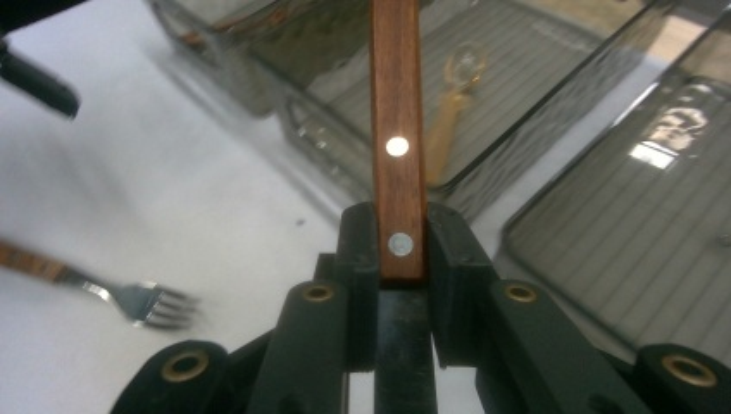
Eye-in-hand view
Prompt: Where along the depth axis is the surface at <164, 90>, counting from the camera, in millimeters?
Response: Roughly 327 mm from the viewpoint.

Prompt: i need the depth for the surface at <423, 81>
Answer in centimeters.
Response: Somewhere near 30.2 cm.

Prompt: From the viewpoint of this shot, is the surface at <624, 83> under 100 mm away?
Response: no

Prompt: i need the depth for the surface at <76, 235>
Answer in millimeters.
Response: 255 mm.

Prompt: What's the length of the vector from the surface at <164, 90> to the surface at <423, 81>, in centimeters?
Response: The distance is about 22.4 cm.

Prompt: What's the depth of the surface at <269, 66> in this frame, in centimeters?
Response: 21.2 cm.

